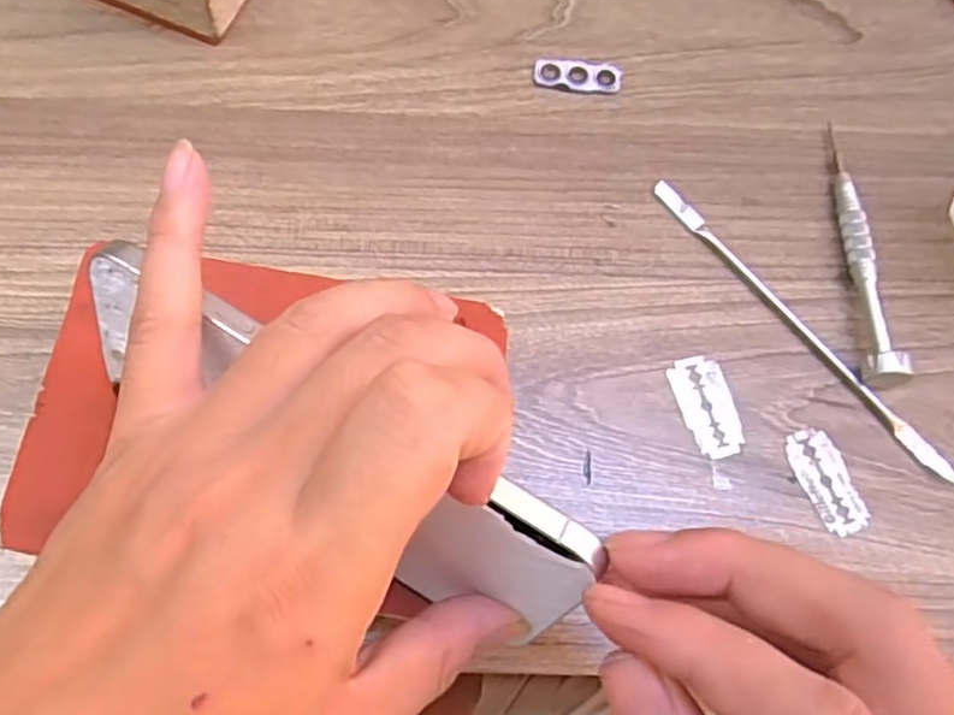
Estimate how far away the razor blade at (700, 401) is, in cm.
31.2
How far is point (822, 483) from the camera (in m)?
0.301
